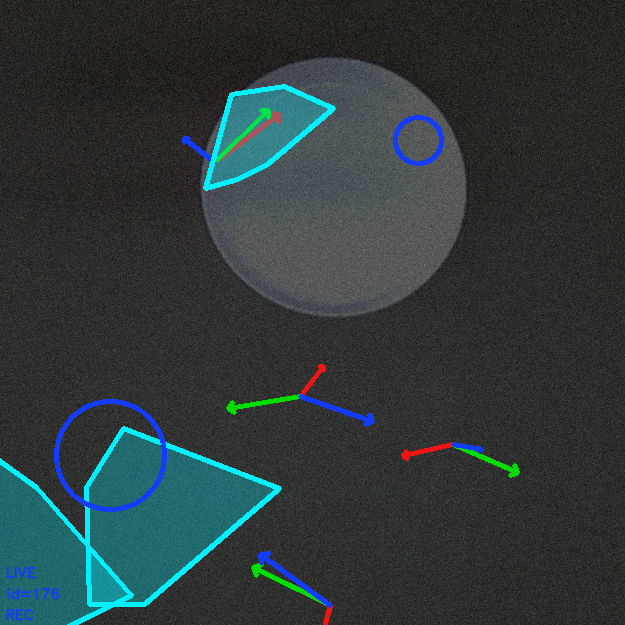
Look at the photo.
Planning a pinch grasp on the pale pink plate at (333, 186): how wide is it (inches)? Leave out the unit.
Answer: 7.3
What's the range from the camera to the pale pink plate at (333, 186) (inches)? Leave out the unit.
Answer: 22.6
